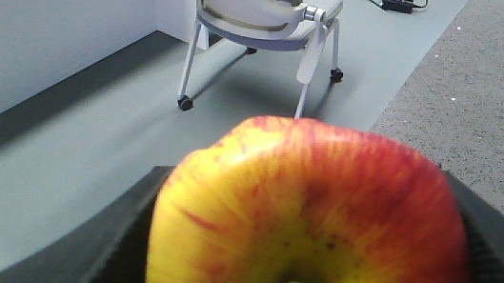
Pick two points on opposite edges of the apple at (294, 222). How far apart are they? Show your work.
Real size ≈ 6.0 cm
Opposite edges: (152, 222), (461, 222)
Size in the image = 461 − 152 = 309 px
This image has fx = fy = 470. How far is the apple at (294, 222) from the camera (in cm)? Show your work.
Distance from the camera = focal length × real size / size in the image = 470 × 6.0 / 309 = 9.1 cm
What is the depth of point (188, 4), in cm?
214.9
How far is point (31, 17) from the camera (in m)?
1.773
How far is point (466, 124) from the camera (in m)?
0.641
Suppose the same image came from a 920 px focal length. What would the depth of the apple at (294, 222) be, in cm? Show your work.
Distance from the camera = focal length × real size / size in the image = 920 × 6.0 / 309 = 17.9 cm
